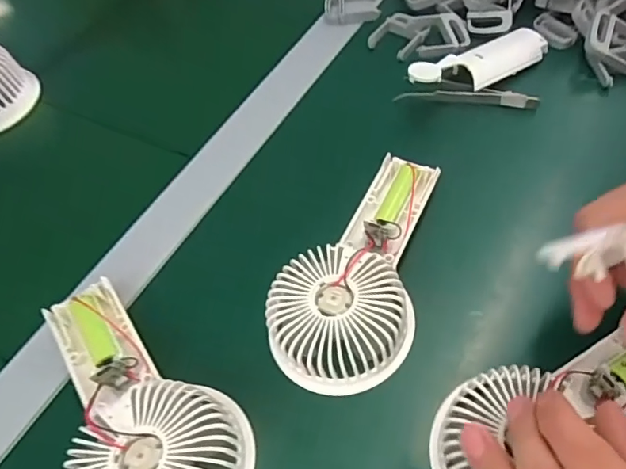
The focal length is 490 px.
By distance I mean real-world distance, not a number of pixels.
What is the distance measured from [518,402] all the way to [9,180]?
55.4 cm

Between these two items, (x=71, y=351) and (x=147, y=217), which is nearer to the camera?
(x=71, y=351)

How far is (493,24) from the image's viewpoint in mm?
426

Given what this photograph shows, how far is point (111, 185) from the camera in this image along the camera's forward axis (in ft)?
2.003

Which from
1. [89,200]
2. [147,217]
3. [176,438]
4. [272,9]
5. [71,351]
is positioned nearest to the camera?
[176,438]

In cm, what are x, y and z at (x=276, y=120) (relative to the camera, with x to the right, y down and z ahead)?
(-2.6, -9.6, 45.2)

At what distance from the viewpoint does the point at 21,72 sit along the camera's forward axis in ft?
1.659

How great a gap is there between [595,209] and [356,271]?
0.130m

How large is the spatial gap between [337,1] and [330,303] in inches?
13.37

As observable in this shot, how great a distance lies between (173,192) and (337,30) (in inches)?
8.43

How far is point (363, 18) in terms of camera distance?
0.474m

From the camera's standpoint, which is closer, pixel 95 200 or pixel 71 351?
pixel 71 351

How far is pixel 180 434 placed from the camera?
0.836 feet

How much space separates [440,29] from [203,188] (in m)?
0.247

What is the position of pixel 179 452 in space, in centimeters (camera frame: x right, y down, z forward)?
(-6.5, 11.1, 25.0)

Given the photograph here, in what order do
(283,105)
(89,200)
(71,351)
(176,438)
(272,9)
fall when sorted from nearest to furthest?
1. (176,438)
2. (71,351)
3. (283,105)
4. (89,200)
5. (272,9)

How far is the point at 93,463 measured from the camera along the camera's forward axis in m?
0.250

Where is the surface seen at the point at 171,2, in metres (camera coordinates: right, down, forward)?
(-0.222, -0.378, 0.925)

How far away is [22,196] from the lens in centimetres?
58.4

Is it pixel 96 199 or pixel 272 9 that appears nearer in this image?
pixel 96 199

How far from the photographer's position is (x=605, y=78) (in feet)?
1.226

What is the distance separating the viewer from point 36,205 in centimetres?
59.2

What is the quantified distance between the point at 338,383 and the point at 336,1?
0.375 metres
